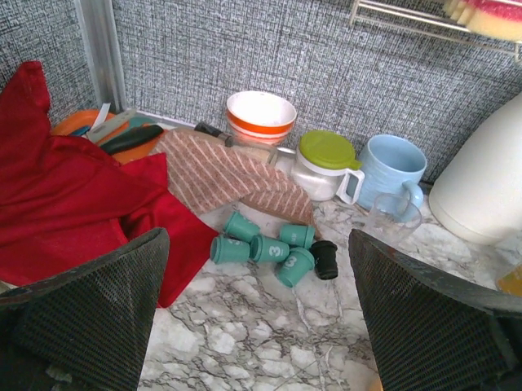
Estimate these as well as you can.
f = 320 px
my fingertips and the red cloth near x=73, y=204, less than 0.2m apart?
no

